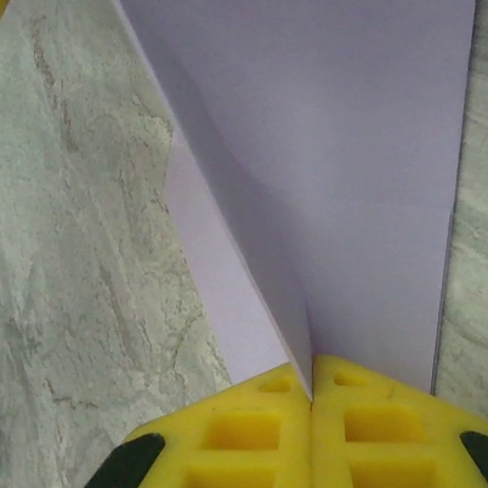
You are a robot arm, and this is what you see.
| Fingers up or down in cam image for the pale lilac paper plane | Up |
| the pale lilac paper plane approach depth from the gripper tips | 5.2 cm |
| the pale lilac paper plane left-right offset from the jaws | 0.2 cm left |
